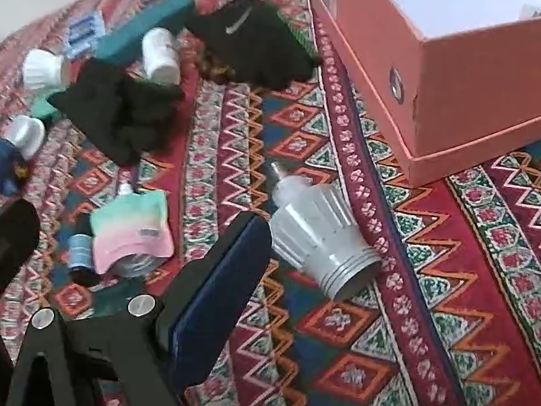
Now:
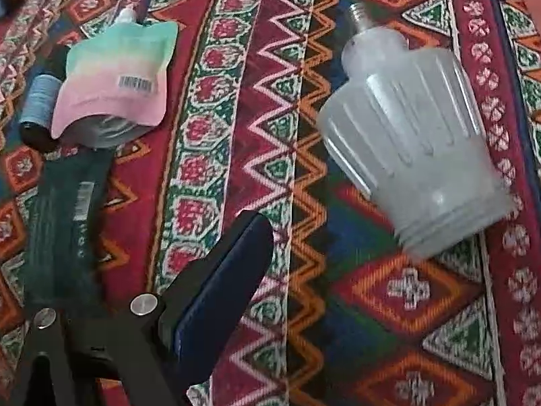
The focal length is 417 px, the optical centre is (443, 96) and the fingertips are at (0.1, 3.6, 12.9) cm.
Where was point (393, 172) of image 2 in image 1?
[309, 252]
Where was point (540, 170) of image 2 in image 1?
[403, 239]
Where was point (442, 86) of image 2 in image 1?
[325, 204]
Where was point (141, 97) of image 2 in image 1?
[154, 241]
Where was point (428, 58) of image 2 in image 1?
[316, 191]
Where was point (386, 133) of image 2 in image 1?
[301, 234]
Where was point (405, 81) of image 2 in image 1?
[305, 205]
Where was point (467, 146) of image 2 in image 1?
[343, 232]
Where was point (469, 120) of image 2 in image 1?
[343, 218]
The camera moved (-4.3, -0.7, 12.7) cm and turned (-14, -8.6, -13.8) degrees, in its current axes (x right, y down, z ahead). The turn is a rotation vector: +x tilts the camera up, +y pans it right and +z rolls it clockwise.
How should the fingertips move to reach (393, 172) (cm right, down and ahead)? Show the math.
Same point in image 1: (309, 252)
Lens distortion: too large to triangulate
Estimated depth ≈ 13.4 cm
Right of the camera = (x − centre x) × depth ÷ focal length = (393 − 443) × 13.4 ÷ 417 = -1.6 cm
Down from the camera = (y − centre y) × depth ÷ focal length = (172 − 96) × 13.4 ÷ 417 = 2.4 cm
Offset = (right, down, depth) − fingertips = (-1.6, 2.4, 13.4) − (0.1, 3.6, 12.9) = (-1.7, -1.2, 0.5) cm
Would the fingertips close on that exact spot? maybe
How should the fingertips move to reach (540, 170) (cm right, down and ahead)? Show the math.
Same point in image 1: (403, 239)
Lens distortion: too large to triangulate
Estimated depth ≈ 18.1 cm
Right of the camera ≈ 4.4 cm
Down from the camera ≈ 3.3 cm
Offset = (right, down, depth) − fingertips = (4.4, 3.3, 18.1) − (0.1, 3.6, 12.9) = (4.3, -0.3, 5.2) cm
Would the fingertips close on that exact spot? no
